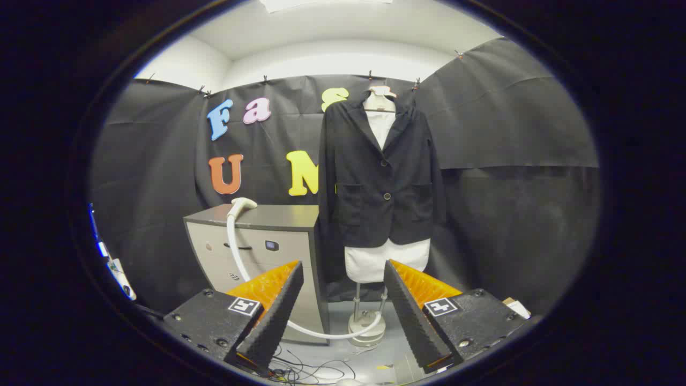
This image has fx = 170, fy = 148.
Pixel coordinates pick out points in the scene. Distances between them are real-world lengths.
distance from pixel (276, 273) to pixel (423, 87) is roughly 137.1 cm
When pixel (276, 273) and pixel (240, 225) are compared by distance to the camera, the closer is pixel (276, 273).
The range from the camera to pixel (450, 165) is 77.3 cm.
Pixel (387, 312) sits 87.7 cm from the camera.
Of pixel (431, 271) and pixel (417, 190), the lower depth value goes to pixel (417, 190).
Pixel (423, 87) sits 89.9 cm from the camera.
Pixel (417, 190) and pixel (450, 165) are 38.7 cm apart.
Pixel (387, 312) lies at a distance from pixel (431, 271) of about 45.5 cm.
